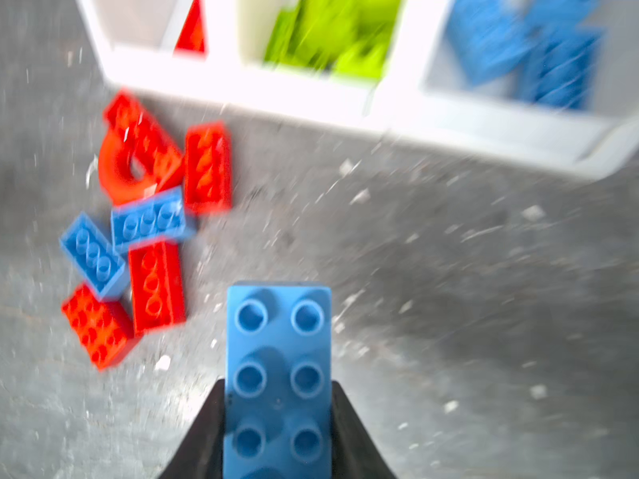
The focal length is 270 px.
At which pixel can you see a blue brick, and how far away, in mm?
[278, 331], 78 mm

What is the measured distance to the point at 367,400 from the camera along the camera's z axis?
188 millimetres

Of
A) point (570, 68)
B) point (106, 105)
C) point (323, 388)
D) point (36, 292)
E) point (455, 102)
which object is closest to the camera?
point (323, 388)

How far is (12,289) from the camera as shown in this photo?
21.4cm

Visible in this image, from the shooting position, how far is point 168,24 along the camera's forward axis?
24.7 cm

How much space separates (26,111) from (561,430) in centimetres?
52.3

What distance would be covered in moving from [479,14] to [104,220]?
0.33 meters

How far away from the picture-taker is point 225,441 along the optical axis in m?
0.07

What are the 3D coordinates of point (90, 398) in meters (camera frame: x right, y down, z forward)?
(-0.190, 0.124, 0.195)

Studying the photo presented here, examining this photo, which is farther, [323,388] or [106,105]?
[106,105]

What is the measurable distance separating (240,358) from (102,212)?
23.8 cm

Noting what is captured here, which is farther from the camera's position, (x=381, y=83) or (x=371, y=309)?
(x=371, y=309)

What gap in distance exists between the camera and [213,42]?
0.17 m

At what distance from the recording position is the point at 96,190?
226mm

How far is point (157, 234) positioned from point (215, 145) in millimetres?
79

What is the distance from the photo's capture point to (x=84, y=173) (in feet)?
0.75

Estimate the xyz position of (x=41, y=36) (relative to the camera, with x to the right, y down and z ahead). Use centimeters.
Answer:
(-32.1, -22.1, 26.3)

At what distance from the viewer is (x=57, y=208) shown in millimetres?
225
